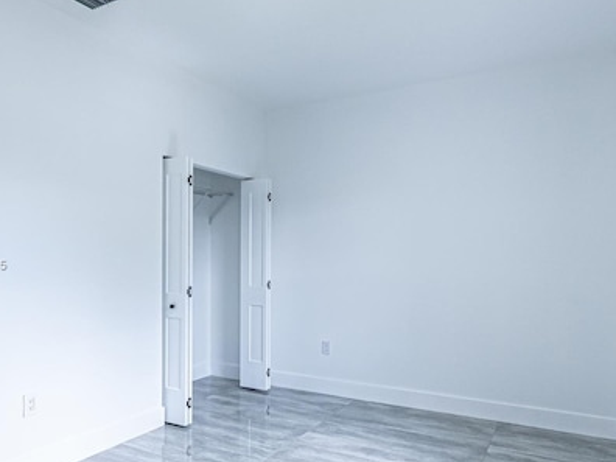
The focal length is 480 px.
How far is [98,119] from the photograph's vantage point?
10.7 ft

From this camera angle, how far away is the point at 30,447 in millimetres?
2709

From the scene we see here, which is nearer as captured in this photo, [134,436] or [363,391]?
[134,436]

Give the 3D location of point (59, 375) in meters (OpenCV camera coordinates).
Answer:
(-1.54, 0.90, 2.91)

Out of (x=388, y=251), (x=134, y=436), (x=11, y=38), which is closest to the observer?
(x=11, y=38)

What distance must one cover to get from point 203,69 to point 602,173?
312 cm

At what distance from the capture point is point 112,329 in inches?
129

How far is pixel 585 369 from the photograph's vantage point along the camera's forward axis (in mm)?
3477

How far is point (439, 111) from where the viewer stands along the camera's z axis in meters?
4.14

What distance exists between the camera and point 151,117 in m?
3.67

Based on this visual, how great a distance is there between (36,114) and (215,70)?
1505 millimetres

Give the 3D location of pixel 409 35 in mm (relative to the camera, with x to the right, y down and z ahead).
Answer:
(682, -1306, 3344)

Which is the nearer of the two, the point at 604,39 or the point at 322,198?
the point at 604,39

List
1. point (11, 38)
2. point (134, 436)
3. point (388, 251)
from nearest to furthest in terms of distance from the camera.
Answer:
point (11, 38) → point (134, 436) → point (388, 251)

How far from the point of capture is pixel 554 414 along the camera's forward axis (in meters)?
3.54

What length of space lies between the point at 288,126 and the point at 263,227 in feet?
3.43

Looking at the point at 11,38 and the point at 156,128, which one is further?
the point at 156,128

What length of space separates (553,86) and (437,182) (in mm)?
1083

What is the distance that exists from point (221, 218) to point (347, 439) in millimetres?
2845

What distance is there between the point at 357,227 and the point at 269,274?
1.00 meters

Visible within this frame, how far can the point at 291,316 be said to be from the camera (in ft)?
15.6

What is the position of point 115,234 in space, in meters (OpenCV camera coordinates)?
(-1.34, 0.03, 3.36)

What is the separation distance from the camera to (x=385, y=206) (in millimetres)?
4334
